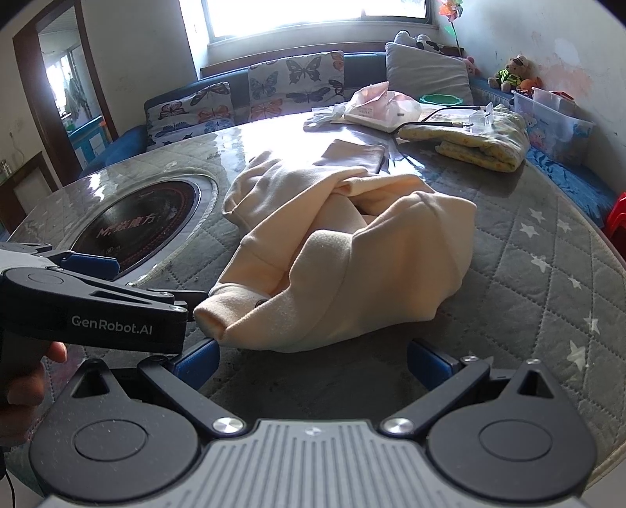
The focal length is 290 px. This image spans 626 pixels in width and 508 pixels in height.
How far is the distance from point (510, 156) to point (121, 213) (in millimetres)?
555

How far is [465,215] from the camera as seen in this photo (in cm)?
16.9

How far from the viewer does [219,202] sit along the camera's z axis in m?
0.33

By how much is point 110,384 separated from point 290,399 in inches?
4.48

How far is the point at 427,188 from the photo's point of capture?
10.17 inches

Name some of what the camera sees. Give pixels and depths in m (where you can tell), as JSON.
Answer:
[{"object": "sweatshirt", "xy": [344, 250], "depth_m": 0.154}, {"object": "window", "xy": [313, 15]}]

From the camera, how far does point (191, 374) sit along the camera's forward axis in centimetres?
10.3

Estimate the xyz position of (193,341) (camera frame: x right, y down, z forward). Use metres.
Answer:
(-0.087, 0.052, 0.194)

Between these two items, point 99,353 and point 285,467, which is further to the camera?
point 99,353

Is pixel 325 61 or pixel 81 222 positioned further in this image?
pixel 325 61

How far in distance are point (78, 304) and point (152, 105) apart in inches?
84.56

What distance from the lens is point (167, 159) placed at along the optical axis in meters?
0.50

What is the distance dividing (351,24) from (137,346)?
280.1cm

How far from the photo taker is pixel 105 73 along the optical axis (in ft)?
4.47

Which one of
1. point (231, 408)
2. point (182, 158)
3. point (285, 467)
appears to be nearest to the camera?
point (285, 467)

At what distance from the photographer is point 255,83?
1517 millimetres

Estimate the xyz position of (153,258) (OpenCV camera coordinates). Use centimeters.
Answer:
(-17.1, -1.2, 27.8)

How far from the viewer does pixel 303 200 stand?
0.682 ft
